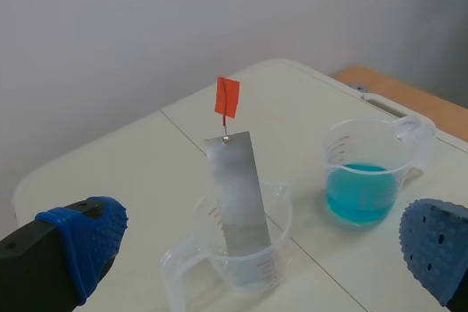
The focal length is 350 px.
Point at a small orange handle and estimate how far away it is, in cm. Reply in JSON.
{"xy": [227, 97], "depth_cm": 31.1}
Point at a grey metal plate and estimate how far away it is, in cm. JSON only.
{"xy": [237, 205], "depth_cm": 34.7}
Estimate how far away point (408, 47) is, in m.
1.150
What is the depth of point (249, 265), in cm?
30.4
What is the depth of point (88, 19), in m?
0.605
